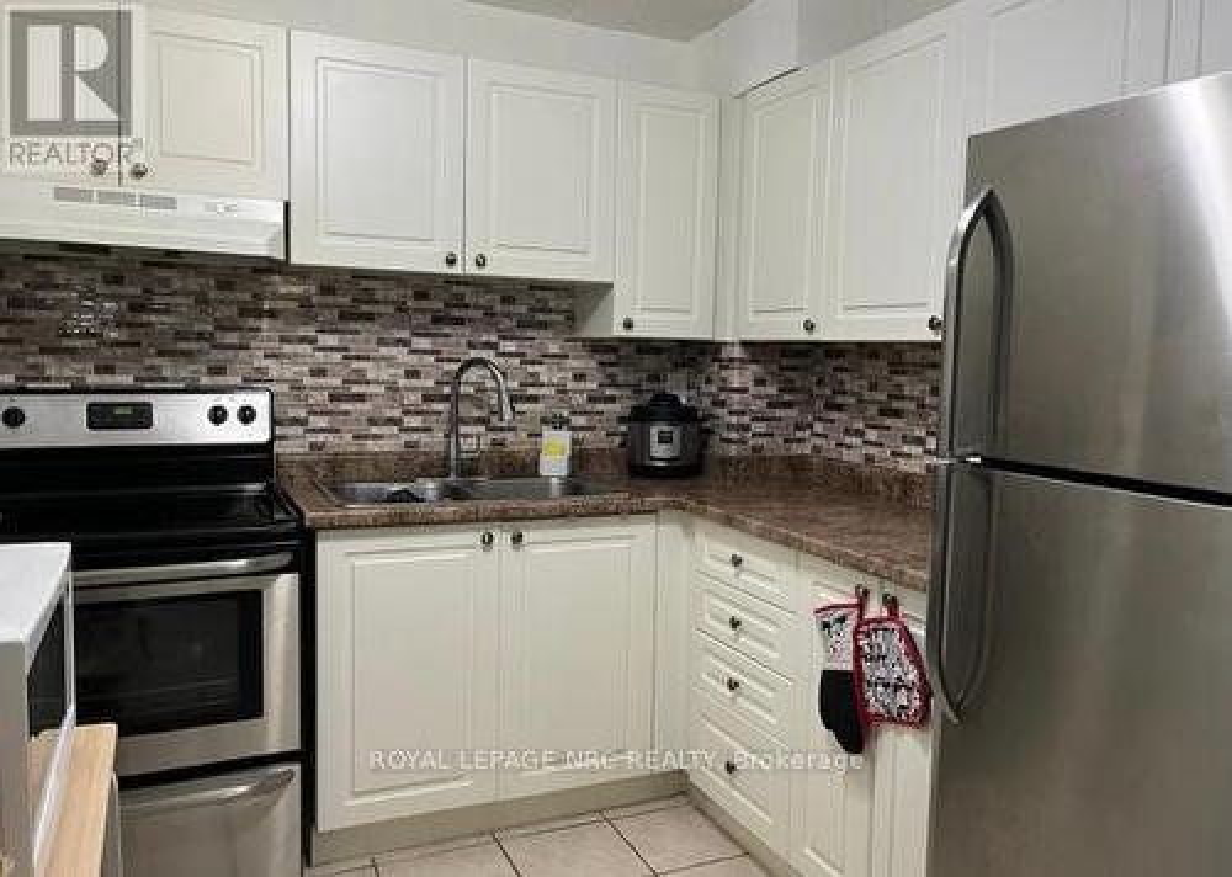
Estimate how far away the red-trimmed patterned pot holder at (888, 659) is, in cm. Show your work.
Edge pixels: (885, 593), (911, 727)
Actual span ≈ 26.2 cm
Span in pixels = √((911 − 885)² + (727 − 593)²) = 136 px
Focal length ≈ 930 px
Distance = focal length × actual span / span in pixels = 930 × 26.2 / 136 = 179.2 cm
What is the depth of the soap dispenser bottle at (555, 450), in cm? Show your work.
Edge pixels: (556, 414), (555, 478)
Actual span ≈ 19.9 cm
Span in pixels = √((556 − 555)² + (478 − 414)²) = 64 px
Distance = focal length × actual span / span in pixels = 930 × 19.9 / 64 = 289.2 cm
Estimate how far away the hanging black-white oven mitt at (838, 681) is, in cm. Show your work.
Edge pixels: (857, 588), (859, 755)
Actual span ≈ 33.7 cm
Span in pixels = √((859 − 857)² + (755 − 588)²) = 167 px
Distance = focal length × actual span / span in pixels = 930 × 33.7 / 167 = 187.7 cm
